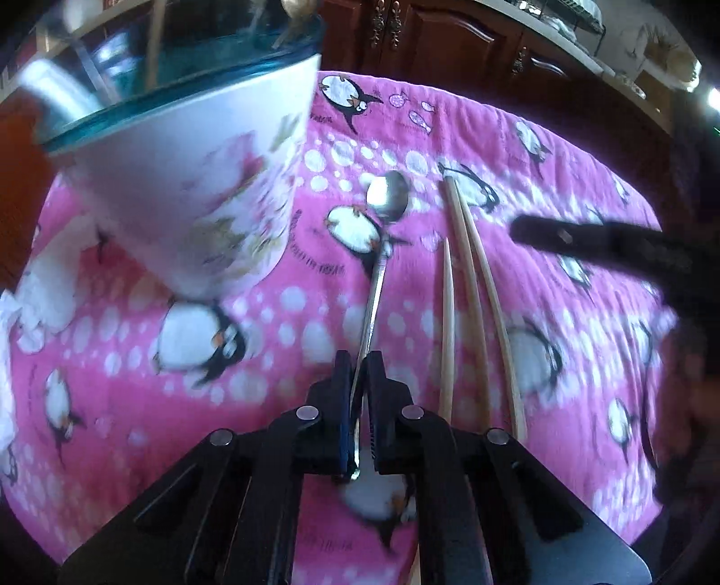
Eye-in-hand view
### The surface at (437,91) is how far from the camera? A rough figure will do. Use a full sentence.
The distance between the camera and the surface at (437,91) comes out to 20 centimeters.

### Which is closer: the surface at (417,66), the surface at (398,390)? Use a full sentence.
Comparing the surface at (417,66) and the surface at (398,390), the smaller distance from the camera belongs to the surface at (398,390).

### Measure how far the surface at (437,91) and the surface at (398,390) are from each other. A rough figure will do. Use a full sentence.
Between the surface at (437,91) and the surface at (398,390), the distance is 26 centimeters.

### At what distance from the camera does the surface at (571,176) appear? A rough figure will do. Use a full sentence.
The surface at (571,176) is at a depth of 22 centimeters.

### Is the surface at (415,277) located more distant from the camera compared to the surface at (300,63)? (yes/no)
yes

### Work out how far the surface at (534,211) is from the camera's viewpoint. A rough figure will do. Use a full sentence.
The distance between the lens and the surface at (534,211) is 21 centimeters.

